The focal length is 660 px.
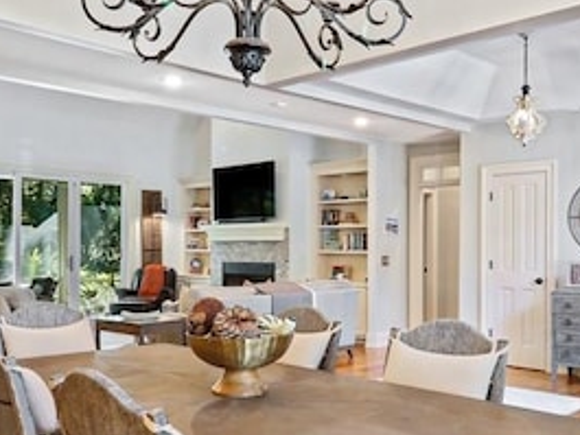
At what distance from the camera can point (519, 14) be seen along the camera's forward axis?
3490 mm

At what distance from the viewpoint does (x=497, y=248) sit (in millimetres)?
6891

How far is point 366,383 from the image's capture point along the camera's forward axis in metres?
2.22

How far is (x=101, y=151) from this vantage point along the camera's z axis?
1017 cm

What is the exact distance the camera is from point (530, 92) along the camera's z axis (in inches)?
228

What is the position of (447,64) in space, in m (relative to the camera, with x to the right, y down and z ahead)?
(1.43, -1.37, 6.12)

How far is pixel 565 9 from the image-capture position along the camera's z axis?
133 inches

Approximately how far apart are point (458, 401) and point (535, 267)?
16.6 ft

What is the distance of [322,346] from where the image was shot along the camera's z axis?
103 inches

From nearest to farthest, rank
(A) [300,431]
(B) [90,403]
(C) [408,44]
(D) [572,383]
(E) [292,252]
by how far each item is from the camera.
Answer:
(B) [90,403]
(A) [300,431]
(C) [408,44]
(D) [572,383]
(E) [292,252]

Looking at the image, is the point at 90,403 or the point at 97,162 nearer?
the point at 90,403

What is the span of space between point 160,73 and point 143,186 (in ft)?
19.4

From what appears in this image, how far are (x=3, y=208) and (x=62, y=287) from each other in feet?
4.53

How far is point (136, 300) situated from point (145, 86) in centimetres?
456

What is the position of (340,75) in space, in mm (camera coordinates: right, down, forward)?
(378, -1039, 5010)

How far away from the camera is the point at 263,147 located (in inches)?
373

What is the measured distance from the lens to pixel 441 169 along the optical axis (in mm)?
8541

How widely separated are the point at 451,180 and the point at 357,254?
154cm

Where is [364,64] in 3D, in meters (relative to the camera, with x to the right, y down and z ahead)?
(0.50, -1.01, 4.52)

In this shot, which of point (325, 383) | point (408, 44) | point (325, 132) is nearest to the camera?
point (325, 383)

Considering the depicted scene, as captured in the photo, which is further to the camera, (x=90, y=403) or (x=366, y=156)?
(x=366, y=156)

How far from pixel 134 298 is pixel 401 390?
7869 millimetres

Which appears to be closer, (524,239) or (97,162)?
(524,239)
